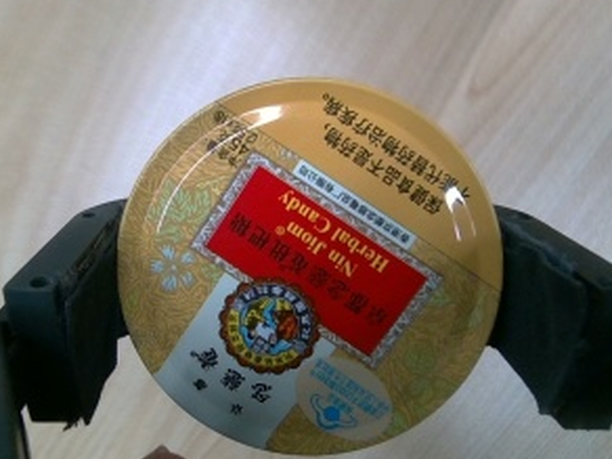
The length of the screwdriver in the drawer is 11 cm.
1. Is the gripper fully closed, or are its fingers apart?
The gripper is open, with its fingers apart.
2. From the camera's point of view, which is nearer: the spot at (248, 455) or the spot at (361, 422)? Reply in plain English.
The spot at (361, 422) is closest.
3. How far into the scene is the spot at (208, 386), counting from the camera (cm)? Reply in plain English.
About 7.9 centimeters.
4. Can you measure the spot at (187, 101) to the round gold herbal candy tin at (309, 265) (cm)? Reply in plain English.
The distance is about 11.4 centimeters.
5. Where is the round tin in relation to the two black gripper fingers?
Between the two fingers
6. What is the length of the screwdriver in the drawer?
11 cm
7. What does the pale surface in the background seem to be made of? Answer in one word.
Wood
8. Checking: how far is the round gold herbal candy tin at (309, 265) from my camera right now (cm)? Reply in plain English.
Its depth is about 7.6 centimeters.
